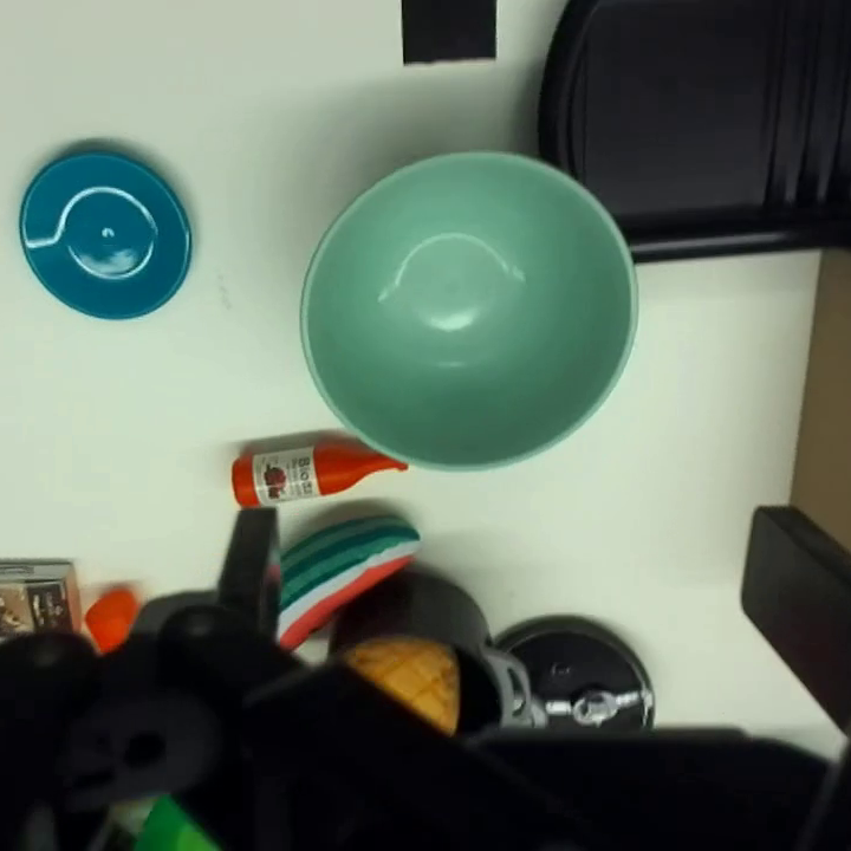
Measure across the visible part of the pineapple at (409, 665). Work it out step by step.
True span ≈ 7.0 cm
Opposite edges: (369, 640), (461, 699)
Span in pixels = √((461 - 369)² + (699 - 640)²) = 109 px
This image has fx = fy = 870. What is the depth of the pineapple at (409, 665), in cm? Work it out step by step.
Depth = focal length · true span / span in pixels = 870 · 7.0 / 109 = 55.9 cm
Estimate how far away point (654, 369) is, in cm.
53.0
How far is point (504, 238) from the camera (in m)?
0.481
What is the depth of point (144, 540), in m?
0.590
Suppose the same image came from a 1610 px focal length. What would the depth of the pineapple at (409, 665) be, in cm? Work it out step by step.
Depth = focal length · true span / span in pixels = 1610 · 7.0 / 109 = 103.4 cm
